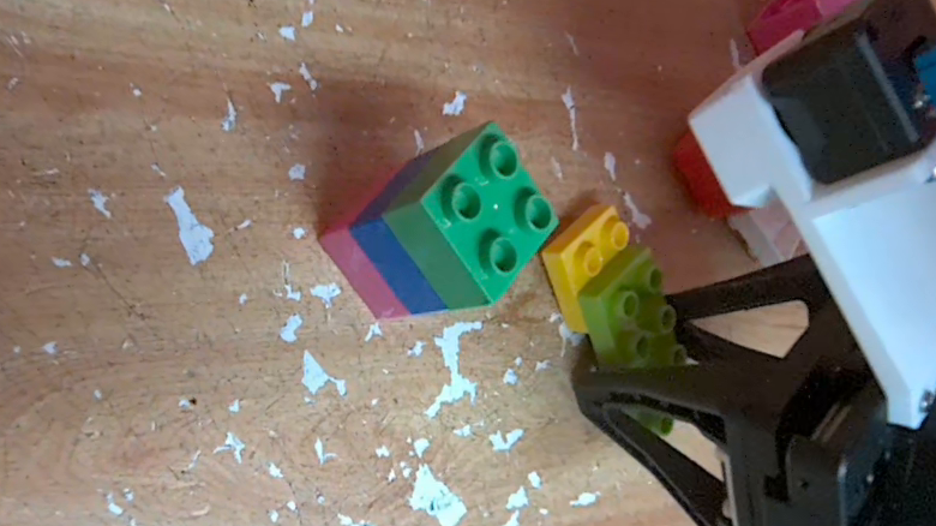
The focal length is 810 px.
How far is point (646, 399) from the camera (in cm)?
26.3
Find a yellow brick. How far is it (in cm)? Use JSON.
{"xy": [577, 255], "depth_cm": 27.6}
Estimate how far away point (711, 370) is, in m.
0.247
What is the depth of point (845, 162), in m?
0.190
